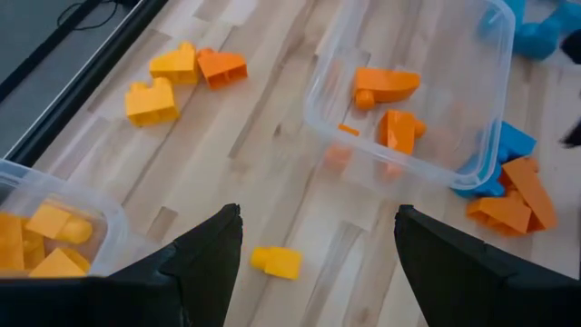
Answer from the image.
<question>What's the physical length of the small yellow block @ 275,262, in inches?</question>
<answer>2.3 in.</answer>
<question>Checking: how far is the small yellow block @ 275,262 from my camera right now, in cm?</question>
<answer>33.9 cm.</answer>
